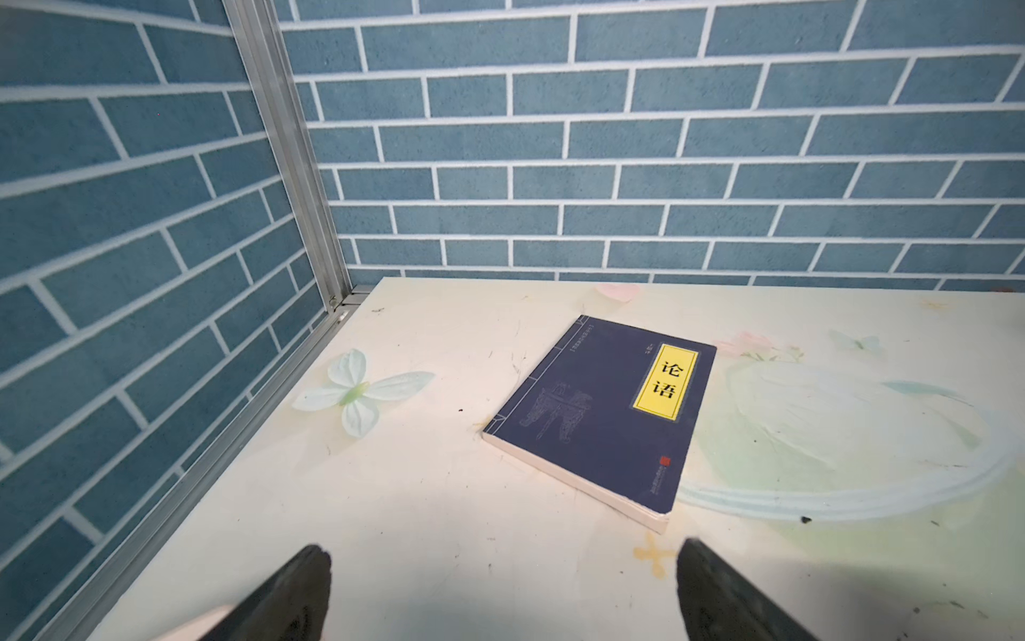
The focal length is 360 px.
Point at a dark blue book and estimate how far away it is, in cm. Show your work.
Position in the image: (599, 417)
Opposite edges: (516, 391), (690, 440)
Size in the image = √((690 − 516)² + (440 − 391)²) = 181 px
Physical size ≈ 12.9 cm
Distance from the camera = focal length × physical size ÷ size in the image = 360 × 12.9 ÷ 181 = 25.7 cm
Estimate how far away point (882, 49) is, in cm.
33.5
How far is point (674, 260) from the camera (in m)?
0.46
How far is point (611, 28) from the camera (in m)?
0.35
